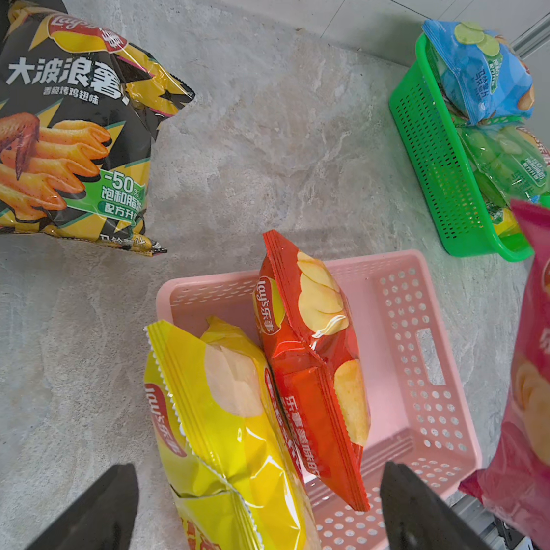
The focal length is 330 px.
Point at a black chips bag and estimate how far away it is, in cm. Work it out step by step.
Location: (79, 98)
Edges: (45, 232), (84, 21)
Span in the image = √((84 − 45)² + (232 − 21)²) = 215 px
Physical span ≈ 16.2 cm
Depth = focal length × physical span ÷ span in the image = 330 × 16.2 ÷ 215 = 24.9 cm
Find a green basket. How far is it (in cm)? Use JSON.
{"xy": [420, 110], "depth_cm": 54.5}
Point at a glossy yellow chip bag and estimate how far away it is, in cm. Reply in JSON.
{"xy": [243, 505], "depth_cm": 15.0}
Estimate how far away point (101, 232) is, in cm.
25.9
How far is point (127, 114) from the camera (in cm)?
26.8
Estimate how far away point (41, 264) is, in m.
0.292
